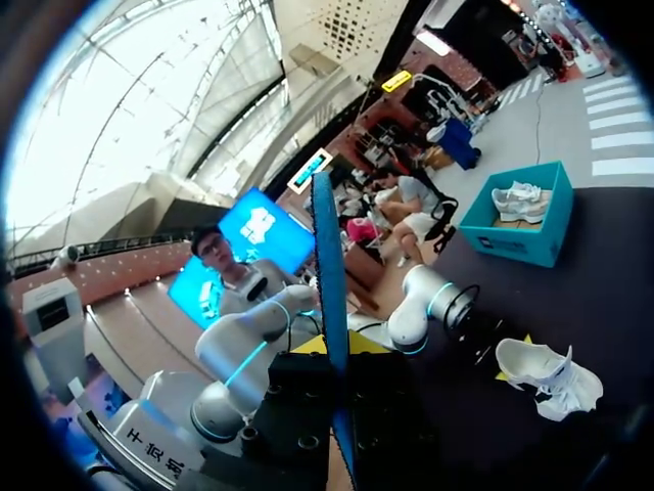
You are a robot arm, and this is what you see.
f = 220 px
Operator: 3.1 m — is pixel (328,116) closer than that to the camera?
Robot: No
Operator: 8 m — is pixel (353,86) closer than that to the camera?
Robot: Yes
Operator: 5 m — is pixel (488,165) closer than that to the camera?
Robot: Yes
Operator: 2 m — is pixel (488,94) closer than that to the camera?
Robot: No
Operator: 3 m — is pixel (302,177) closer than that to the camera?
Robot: No
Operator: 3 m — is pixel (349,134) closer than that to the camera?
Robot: No
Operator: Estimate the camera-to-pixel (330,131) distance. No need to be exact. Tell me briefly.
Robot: Pixel (330,131) is at a depth of 6.4 m.
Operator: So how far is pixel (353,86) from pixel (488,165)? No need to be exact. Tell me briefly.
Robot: Between pixel (353,86) and pixel (488,165), the distance is 5.2 m.
